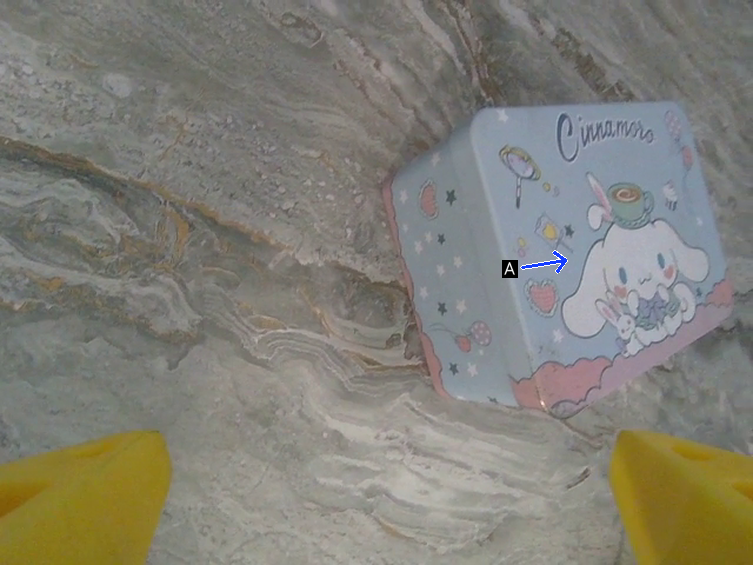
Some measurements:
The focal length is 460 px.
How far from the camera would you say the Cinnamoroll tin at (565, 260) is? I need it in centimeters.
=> 19.5
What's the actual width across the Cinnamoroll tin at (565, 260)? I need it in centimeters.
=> 12.7
